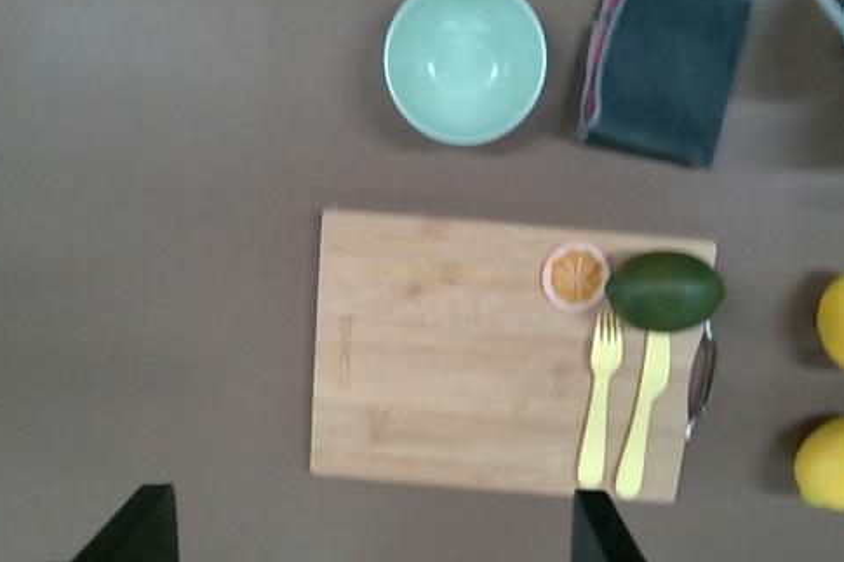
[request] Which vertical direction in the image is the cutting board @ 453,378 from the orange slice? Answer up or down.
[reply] down
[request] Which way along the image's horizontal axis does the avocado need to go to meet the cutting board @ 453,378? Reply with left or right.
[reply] left
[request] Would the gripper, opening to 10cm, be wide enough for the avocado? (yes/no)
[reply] yes
